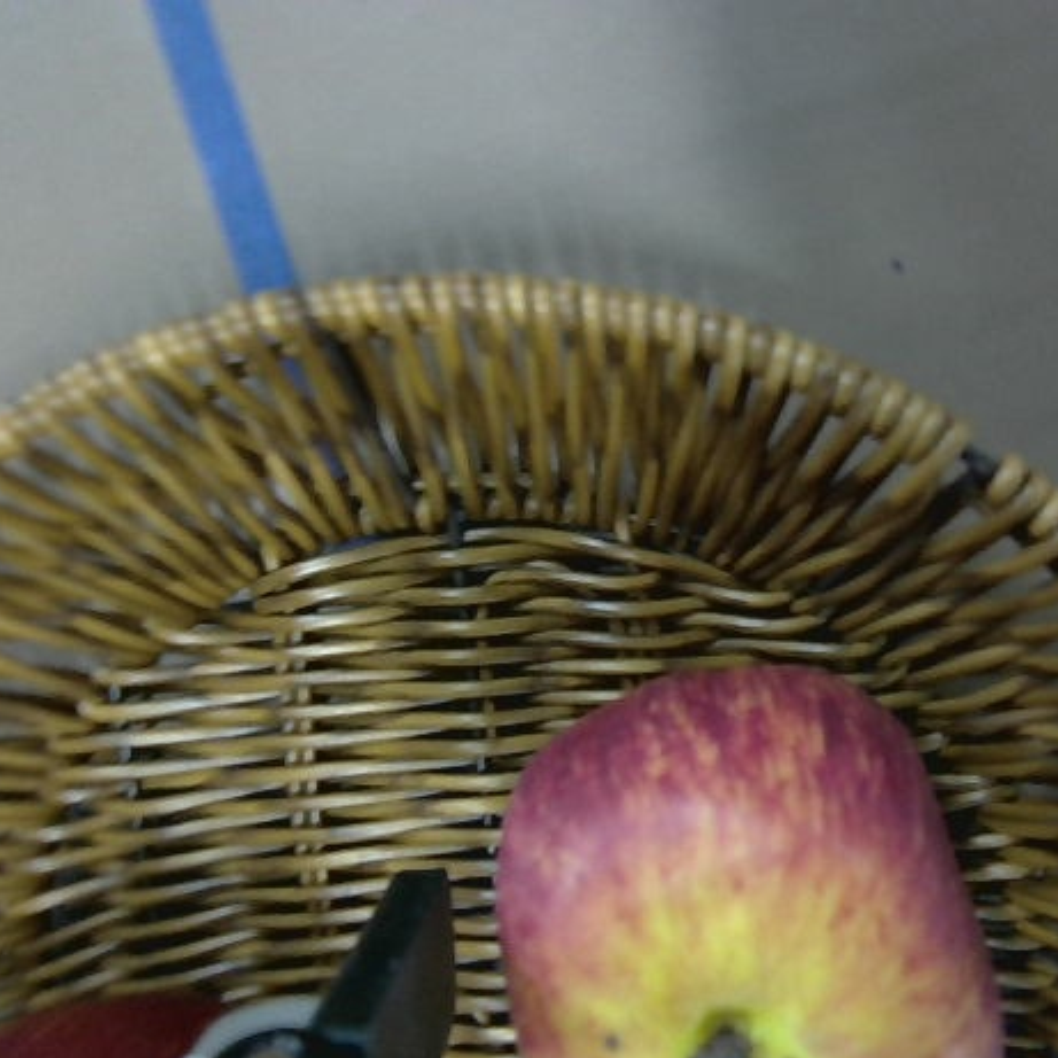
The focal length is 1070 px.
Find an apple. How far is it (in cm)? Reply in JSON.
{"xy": [740, 923], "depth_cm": 13.3}
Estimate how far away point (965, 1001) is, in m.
0.14
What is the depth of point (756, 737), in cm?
14.1
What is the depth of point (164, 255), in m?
0.19
